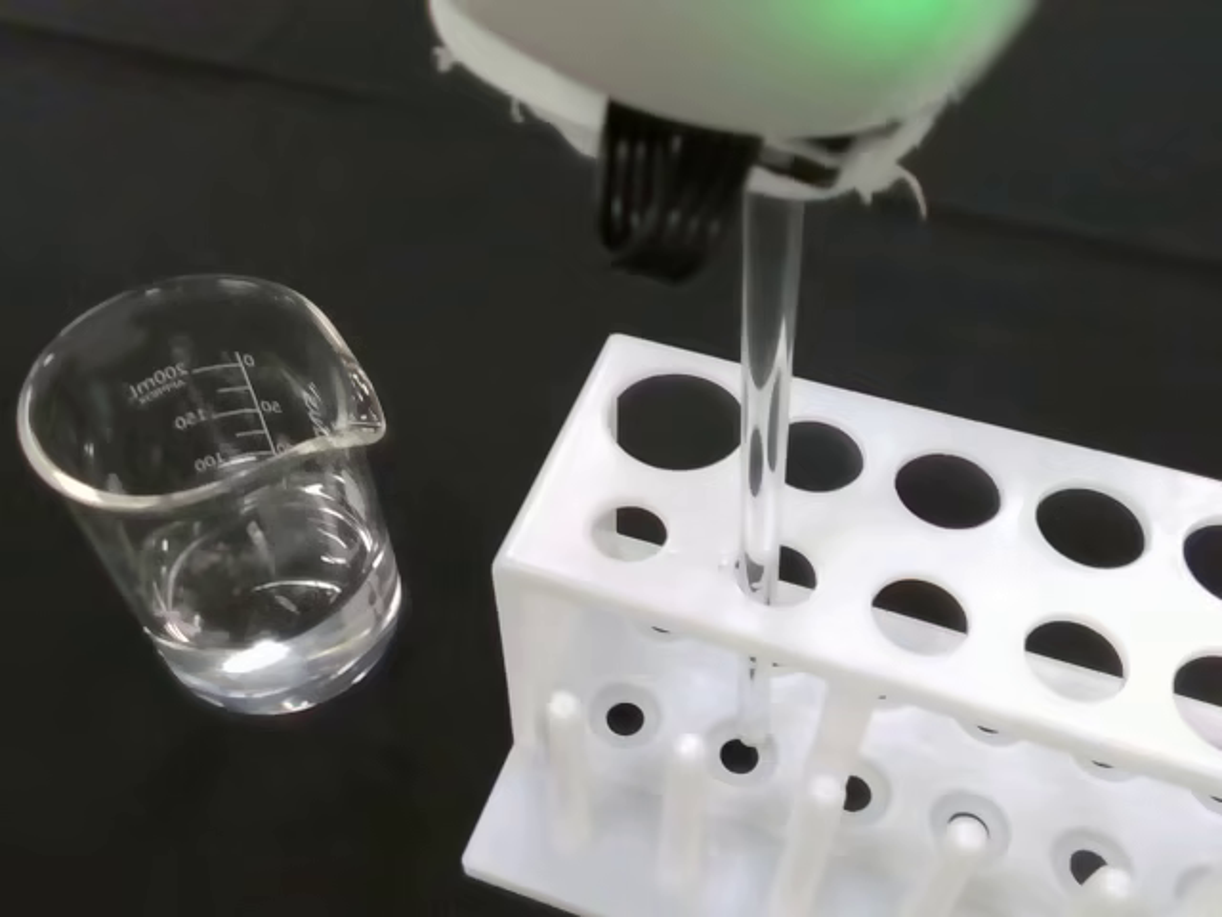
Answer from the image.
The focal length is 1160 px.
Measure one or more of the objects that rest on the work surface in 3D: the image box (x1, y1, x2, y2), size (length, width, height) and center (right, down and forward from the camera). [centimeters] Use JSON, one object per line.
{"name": "glass beaker", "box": [17, 275, 403, 714], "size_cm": [6.6, 6.5, 9.9], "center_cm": [-9.0, 1.4, 28.7]}

